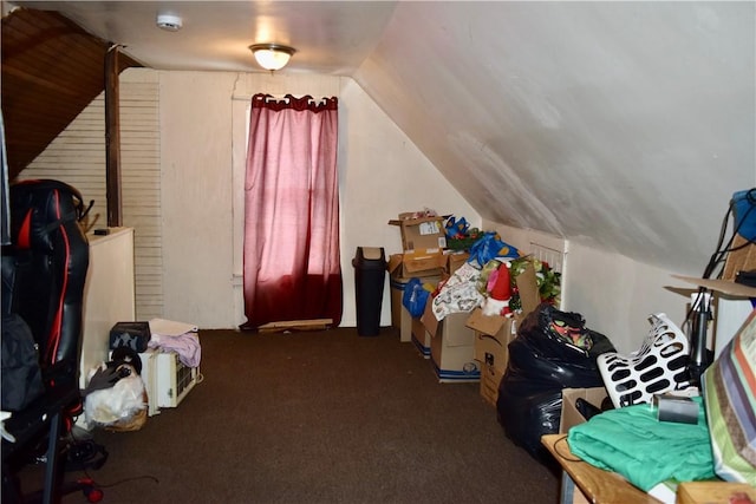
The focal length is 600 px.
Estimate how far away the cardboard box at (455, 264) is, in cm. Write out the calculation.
Edge pixels: (446, 272), (468, 254)
Physical span ≈ 21.1 cm
Span in the image = sqrt((468 - 446)^2 + (272 - 254)^2) = 28 px
Distance = focal length * physical span / span in the image = 600 * 21.1 / 28 = 452.1 cm
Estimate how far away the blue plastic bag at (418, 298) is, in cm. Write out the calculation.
Edge pixels: (416, 277), (416, 318)
Physical span ≈ 30.9 cm
Span in the image = 318 - 277 = 41 px
Distance = focal length * physical span / span in the image = 600 * 30.9 / 41 = 452.2 cm
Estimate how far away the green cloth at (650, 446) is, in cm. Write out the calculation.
Edge pixels: (570, 451), (707, 424)
Physical span ≈ 32.5 cm
Span in the image = sqrt((707 - 570)^2 + (451 - 424)^2) = 140 px
Distance = focal length * physical span / span in the image = 600 * 32.5 / 140 = 139.3 cm
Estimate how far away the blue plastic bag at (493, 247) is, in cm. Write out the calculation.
Edge pixels: (467, 260), (517, 249)
Physical span ≈ 35.8 cm
Span in the image = sqrt((517 - 467)^2 + (260 - 249)^2) = 51 px
Distance = focal length * physical span / span in the image = 600 * 35.8 / 51 = 421.2 cm
